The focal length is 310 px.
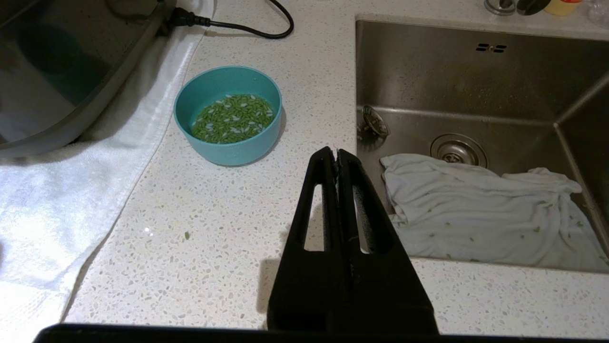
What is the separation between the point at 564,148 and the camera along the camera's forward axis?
62.6cm

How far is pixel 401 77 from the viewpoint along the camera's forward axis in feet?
1.923

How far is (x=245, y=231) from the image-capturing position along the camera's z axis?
31.3 centimetres

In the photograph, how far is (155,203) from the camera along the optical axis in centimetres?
32.4

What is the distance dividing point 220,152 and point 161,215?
0.092 m

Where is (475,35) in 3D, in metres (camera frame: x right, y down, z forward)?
(0.282, -0.226, 0.501)

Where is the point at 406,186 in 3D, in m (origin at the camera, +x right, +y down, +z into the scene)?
(0.190, 0.026, 0.574)

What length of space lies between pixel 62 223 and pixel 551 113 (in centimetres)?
84.3

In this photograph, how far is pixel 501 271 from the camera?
0.973 feet

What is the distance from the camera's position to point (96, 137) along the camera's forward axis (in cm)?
35.9

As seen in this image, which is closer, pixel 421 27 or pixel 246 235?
pixel 246 235

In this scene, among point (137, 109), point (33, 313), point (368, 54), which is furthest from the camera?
point (368, 54)

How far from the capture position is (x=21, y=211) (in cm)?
30.9

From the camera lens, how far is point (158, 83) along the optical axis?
1.346 feet

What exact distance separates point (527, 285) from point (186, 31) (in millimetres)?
520

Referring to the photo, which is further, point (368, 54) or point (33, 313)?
point (368, 54)
